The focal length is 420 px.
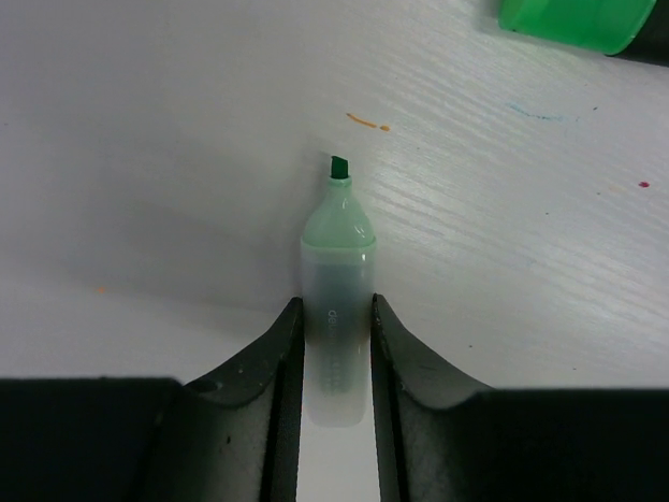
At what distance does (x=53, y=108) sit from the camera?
117mm

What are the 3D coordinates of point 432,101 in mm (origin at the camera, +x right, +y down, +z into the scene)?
(29, -44, 123)

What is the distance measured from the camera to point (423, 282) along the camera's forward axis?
5.99 inches

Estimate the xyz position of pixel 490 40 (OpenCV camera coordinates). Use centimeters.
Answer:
(4.4, -5.9, 11.6)

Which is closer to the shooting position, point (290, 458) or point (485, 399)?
point (485, 399)

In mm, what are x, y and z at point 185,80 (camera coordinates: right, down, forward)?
(-41, -47, 116)

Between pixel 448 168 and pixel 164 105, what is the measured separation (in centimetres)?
8.6

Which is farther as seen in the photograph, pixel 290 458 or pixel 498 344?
pixel 498 344

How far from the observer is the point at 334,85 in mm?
119

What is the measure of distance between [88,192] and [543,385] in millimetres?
191

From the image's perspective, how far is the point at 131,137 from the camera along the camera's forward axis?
0.122 metres

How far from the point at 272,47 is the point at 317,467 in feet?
0.581

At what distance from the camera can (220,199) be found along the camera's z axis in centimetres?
13.2

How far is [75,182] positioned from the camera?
127 mm

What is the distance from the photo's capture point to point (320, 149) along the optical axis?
127 millimetres

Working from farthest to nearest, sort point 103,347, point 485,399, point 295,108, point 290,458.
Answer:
point 103,347, point 295,108, point 290,458, point 485,399

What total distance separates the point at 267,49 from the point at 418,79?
0.043 m

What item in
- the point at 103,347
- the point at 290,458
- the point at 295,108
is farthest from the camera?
the point at 103,347

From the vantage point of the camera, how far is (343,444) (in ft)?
0.624

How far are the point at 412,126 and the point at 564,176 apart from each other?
5.5 centimetres

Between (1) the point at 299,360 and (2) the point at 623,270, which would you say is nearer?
(1) the point at 299,360

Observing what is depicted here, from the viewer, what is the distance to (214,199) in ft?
0.433

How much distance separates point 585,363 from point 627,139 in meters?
0.097
